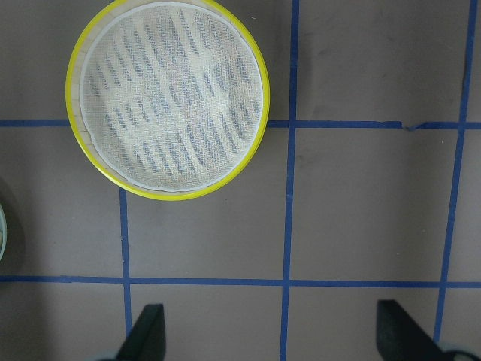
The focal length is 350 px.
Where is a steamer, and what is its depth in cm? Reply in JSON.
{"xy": [169, 98], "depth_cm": 40.5}
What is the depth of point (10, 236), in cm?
52.6
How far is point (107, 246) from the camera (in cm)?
52.6
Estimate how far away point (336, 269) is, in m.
0.525
